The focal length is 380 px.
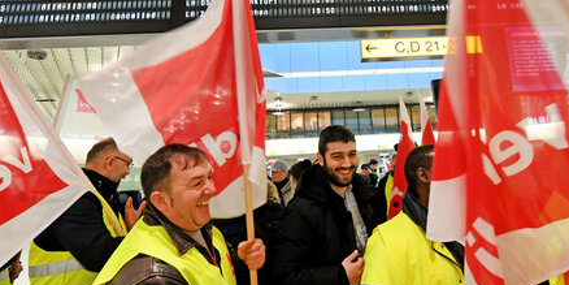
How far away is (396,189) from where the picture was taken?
9.06ft

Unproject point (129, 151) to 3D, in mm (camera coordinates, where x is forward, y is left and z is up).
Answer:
(1834, 710, -41)

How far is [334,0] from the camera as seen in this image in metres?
3.31

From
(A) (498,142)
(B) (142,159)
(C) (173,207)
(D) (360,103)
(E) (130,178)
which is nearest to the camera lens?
(A) (498,142)

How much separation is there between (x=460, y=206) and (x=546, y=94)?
0.39 m

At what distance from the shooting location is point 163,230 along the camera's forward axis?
1.40 m

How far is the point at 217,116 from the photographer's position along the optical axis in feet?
6.35

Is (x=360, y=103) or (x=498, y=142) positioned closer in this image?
(x=498, y=142)

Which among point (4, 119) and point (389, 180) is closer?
point (4, 119)

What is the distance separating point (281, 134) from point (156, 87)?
16869 mm

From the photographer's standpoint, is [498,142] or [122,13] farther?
[122,13]

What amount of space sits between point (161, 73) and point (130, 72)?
0.47ft

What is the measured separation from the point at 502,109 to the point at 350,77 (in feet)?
41.7

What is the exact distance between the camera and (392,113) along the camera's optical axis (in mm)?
18206

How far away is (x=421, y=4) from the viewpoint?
3.26m

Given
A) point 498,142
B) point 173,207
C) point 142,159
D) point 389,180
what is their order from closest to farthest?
point 498,142, point 173,207, point 142,159, point 389,180

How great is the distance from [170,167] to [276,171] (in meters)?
2.91

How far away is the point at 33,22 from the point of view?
3.29 m

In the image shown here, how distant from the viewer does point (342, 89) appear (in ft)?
46.9

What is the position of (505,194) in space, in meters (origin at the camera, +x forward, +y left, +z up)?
(0.98, -0.60, -0.14)

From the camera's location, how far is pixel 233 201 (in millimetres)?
1925

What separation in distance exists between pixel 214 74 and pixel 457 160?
4.22 ft

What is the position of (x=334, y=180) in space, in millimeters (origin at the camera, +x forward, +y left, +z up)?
(2047, -276, -205)
